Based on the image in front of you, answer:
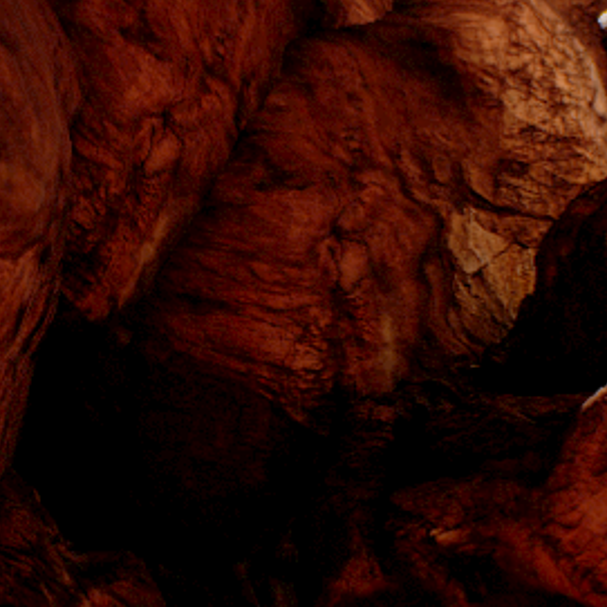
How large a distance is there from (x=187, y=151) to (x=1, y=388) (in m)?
7.19

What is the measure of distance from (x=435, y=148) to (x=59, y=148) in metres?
9.79

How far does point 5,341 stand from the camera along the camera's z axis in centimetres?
1057

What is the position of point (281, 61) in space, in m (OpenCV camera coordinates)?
(-0.67, -5.70, 17.76)

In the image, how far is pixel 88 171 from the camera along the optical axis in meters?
14.7

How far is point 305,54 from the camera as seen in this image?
1785 cm

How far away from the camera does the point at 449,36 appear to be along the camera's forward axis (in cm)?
1955

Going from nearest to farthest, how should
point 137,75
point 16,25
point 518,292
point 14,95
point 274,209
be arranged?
point 14,95
point 16,25
point 137,75
point 274,209
point 518,292

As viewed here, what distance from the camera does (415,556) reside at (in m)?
11.8

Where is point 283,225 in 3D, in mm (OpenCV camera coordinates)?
(-565, -1755, 16815)

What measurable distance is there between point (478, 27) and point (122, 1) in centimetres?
926

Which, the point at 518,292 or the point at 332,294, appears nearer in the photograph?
the point at 332,294

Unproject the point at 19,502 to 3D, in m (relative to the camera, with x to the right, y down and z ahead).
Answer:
(-5.95, 4.20, 13.97)

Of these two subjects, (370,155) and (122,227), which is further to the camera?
(370,155)

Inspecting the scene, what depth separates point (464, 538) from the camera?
1141 centimetres

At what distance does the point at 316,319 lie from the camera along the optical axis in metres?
16.6

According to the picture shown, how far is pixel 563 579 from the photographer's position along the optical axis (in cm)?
1044

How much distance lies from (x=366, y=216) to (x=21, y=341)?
8650mm

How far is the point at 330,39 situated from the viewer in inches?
721

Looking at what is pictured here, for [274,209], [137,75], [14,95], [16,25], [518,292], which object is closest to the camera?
[14,95]

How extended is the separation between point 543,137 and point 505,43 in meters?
2.64

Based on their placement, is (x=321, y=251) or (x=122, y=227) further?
(x=321, y=251)

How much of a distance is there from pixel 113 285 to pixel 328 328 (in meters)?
5.02
